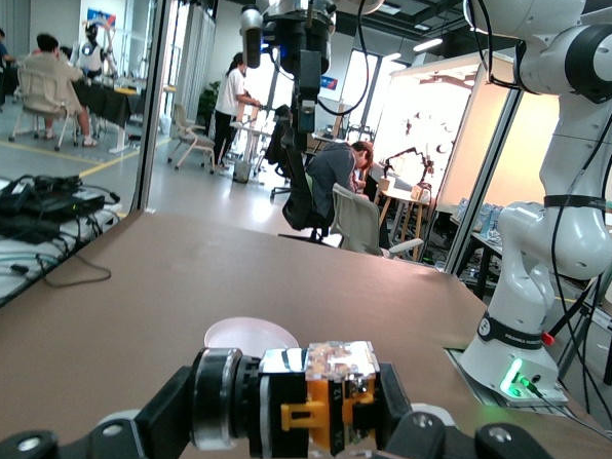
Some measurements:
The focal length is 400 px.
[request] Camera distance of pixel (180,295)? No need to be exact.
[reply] 93 centimeters
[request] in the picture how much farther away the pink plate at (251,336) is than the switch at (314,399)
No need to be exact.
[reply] 68 centimeters
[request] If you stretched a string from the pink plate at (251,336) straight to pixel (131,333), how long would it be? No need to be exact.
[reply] 23 centimeters
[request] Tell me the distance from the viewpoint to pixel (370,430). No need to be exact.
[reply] 13 centimeters
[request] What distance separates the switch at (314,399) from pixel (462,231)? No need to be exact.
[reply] 142 centimeters
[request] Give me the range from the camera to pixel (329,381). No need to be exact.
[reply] 13 centimeters
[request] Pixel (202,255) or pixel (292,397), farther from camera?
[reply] pixel (202,255)
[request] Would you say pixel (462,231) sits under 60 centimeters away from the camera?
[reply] no
